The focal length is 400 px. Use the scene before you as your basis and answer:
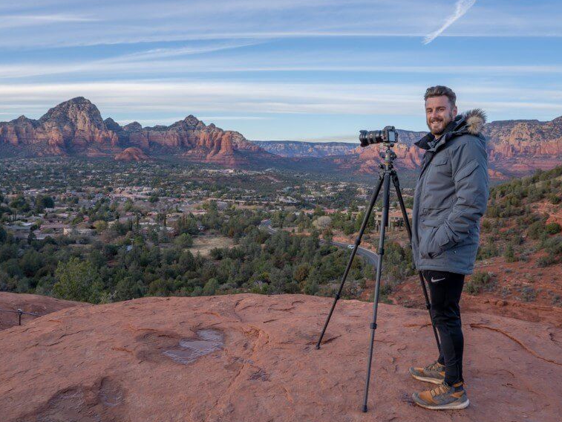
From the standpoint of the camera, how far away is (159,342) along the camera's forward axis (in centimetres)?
445

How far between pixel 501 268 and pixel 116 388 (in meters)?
16.6

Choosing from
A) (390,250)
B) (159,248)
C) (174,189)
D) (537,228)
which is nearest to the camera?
(537,228)

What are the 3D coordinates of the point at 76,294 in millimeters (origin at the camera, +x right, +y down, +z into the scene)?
(-7420, 3031, 14628)

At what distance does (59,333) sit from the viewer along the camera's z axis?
4781 mm

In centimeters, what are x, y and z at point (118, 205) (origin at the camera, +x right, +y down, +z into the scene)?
(-2242, -75, 5570)

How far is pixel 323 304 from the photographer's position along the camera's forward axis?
6.02 meters

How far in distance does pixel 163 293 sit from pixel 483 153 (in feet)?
62.1

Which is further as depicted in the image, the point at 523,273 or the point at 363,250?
the point at 363,250

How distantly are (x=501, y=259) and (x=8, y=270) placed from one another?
25.2 m

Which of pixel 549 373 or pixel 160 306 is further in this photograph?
pixel 160 306

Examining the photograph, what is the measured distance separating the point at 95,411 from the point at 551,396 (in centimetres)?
366

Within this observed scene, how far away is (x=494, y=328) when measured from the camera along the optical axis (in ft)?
15.8

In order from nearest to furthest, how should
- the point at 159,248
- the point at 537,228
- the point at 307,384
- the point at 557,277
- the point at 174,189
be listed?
the point at 307,384, the point at 557,277, the point at 537,228, the point at 159,248, the point at 174,189

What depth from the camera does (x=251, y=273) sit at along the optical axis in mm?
25086

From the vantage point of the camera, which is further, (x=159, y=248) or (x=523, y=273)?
(x=159, y=248)

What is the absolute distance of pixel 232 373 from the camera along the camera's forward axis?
3.68 metres

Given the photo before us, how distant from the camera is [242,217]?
45.3m

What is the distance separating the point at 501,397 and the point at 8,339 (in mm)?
5220

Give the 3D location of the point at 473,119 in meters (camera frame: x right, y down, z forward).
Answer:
(1.45, -0.69, 3.02)

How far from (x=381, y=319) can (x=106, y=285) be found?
19.7m

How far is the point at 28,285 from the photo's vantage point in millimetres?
20225

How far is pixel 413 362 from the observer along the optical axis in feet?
12.7
